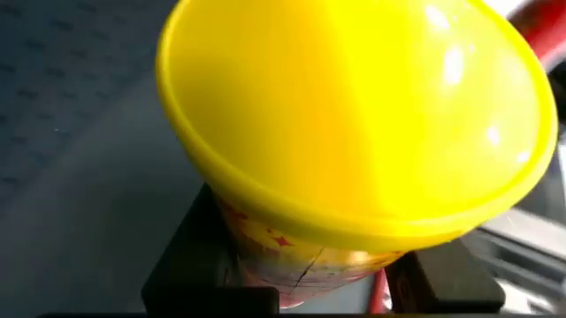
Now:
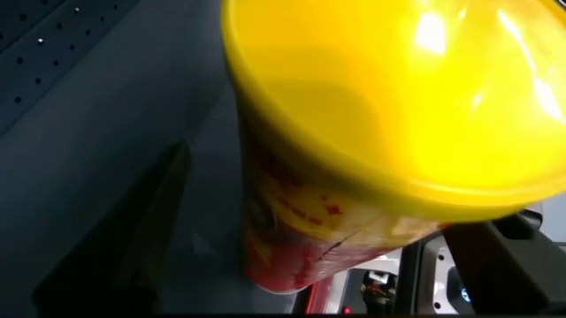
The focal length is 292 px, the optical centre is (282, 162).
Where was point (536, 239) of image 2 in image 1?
on the gripper
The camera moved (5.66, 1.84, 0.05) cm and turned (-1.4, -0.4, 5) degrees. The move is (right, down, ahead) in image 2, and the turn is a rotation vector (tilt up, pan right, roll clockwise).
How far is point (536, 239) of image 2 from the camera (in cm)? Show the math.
In image 1: it moves with the camera, so can't triangulate
Estimated depth ≈ 7.8 cm
